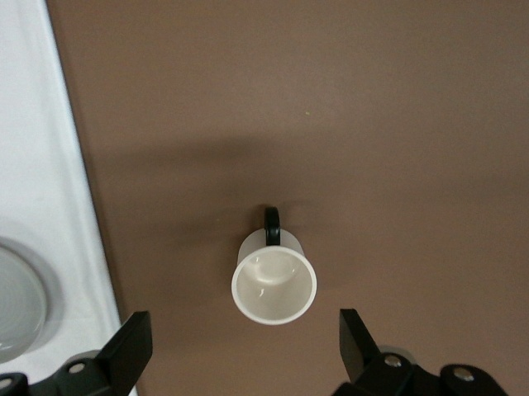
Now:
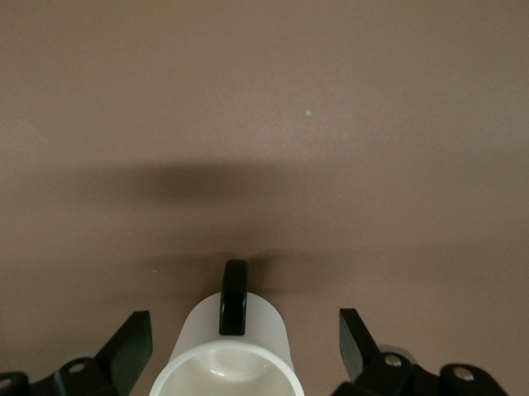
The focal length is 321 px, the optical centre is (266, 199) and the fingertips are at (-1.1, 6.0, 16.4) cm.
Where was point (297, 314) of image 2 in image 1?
[313, 243]
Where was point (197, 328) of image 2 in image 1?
[249, 247]
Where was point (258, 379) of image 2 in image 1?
[287, 282]
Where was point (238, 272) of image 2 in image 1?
[274, 212]
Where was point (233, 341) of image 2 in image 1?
[275, 248]
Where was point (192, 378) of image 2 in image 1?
[247, 282]
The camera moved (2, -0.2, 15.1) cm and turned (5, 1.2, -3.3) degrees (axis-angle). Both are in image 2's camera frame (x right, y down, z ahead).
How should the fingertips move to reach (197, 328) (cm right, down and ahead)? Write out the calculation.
Same point in image 1: (249, 247)
Lens distortion: small
Corrected for the turn = (249, 247) rotated by (-5, -1.2, 3.3) degrees = (238, 275)
Shift in y = 275 - 328 = -53 px
Pixels from centre = 275 - 199 = 76 px
Depth = (focal length * move down - pixels from centre * move ahead) / shift = (321 * (-0.2) - 76 * 15.1) / (-53) = (-64.2 - 1147.6) / (-53) = -1211.8 / (-53) = 22.9 cm
Right of the camera ≈ -5.0 cm
Down from the camera ≈ 9.3 cm
From the fingertips = (right, down, depth) - fingertips = (-5.0, 9.3, 22.9) - (-1.1, 6.0, 16.4) = (-3.9, 3.3, 6.5) cm
Between the fingers? no
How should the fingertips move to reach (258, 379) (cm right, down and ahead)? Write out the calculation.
Same point in image 1: (287, 282)
Lens distortion: small
Corrected for the turn = (287, 282) rotated by (-5, -1.2, 3.3) degrees = (275, 313)
Shift in y = 313 - 379 = -66 px
Pixels from centre = 313 - 199 = 114 px
Depth = (focal length * move down - pixels from centre * move ahead) / shift = (321 * (-0.2) - 114 * 15.1) / (-66) = (-64.2 - 1721.4) / (-66) = -1785.6 / (-66) = 27.1 cm
Right of the camera ≈ -0.7 cm
Down from the camera ≈ 15.5 cm
From the fingertips = (right, down, depth) - fingertips = (-0.7, 15.5, 27.1) - (-1.1, 6.0, 16.4) = (0.4, 9.5, 10.7) cm
Between the fingers? no
